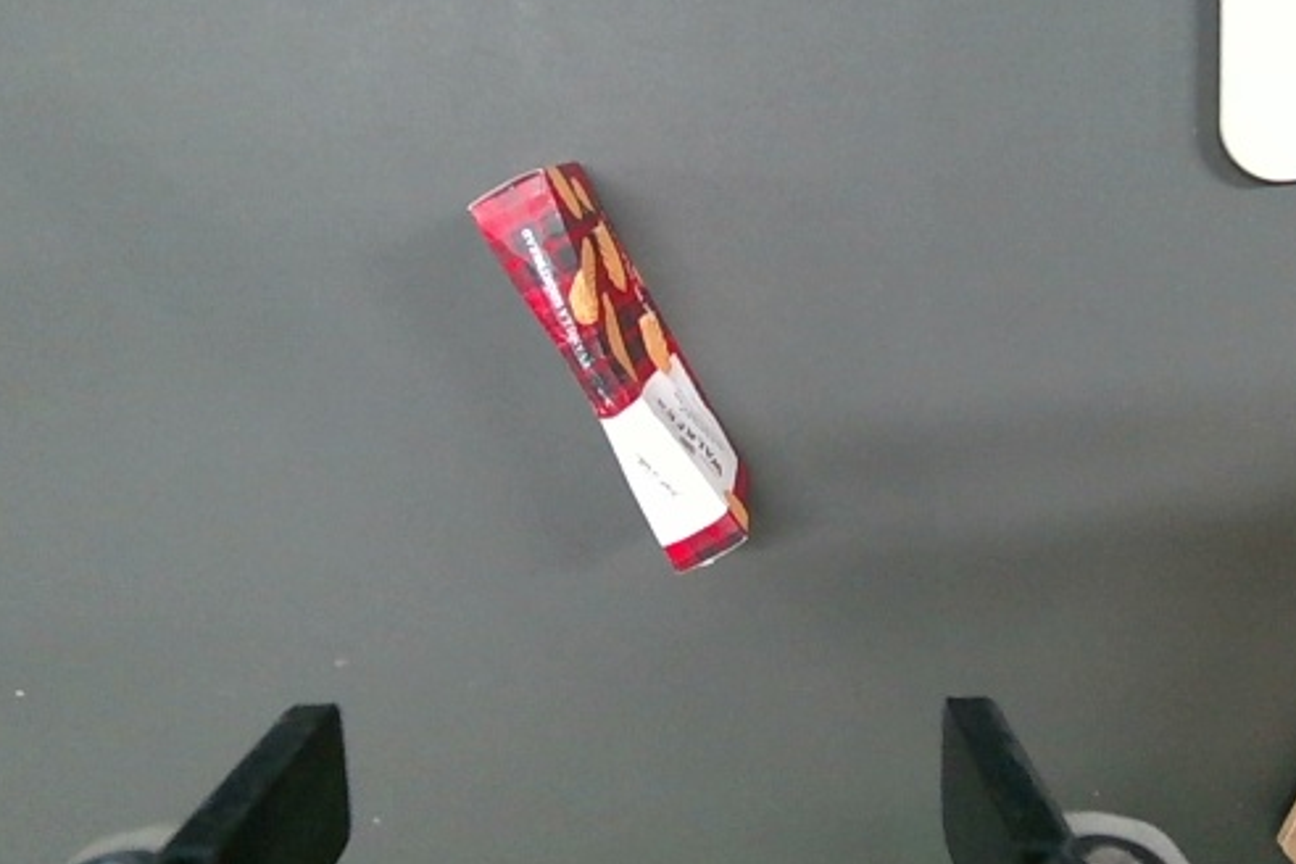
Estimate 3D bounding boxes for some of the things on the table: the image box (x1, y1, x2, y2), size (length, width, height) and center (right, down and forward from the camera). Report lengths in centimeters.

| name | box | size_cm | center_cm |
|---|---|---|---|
| red snack box | [469, 163, 748, 572] | [20.5, 4.8, 11.1] | [-1.1, -4.2, 53.9] |

